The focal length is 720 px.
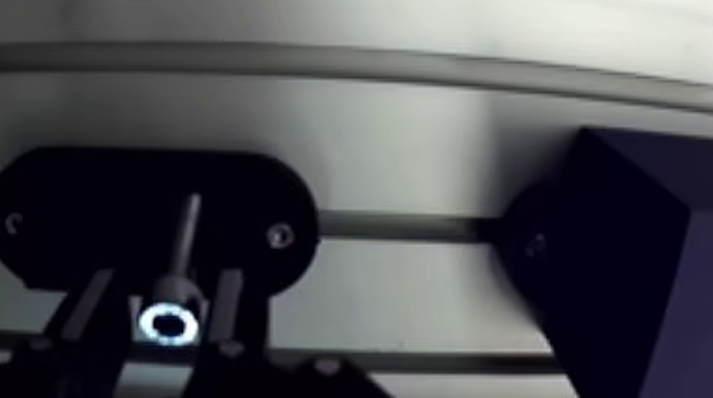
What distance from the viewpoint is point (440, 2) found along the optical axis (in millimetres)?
199

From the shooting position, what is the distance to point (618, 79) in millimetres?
217

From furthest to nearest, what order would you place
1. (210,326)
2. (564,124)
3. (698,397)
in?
(564,124) > (698,397) > (210,326)

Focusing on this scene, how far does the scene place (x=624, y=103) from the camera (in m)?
0.215

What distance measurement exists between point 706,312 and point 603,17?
0.093m

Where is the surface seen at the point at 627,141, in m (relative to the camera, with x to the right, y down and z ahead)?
(0.080, -0.017, 0.201)

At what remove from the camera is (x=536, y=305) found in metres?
0.227

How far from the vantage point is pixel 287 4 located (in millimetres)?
196

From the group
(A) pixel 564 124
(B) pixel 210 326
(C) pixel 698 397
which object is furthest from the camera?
(A) pixel 564 124

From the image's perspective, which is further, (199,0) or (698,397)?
(199,0)

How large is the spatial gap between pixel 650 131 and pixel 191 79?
143mm

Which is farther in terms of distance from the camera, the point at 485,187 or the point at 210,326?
the point at 485,187

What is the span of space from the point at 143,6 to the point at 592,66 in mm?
134

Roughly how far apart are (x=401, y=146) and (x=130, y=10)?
0.293 ft

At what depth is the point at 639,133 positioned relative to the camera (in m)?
0.211

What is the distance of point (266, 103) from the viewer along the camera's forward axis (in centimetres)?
20.7

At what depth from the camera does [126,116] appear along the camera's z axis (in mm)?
205

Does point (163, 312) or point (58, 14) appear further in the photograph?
point (58, 14)

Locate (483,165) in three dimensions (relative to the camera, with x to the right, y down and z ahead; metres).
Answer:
(0.039, -0.010, 0.219)

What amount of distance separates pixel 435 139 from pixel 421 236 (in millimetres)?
33

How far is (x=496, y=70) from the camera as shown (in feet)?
0.705

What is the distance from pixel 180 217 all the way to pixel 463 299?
9.7 cm

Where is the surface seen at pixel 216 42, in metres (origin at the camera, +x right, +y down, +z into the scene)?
(-0.039, -0.045, 0.199)
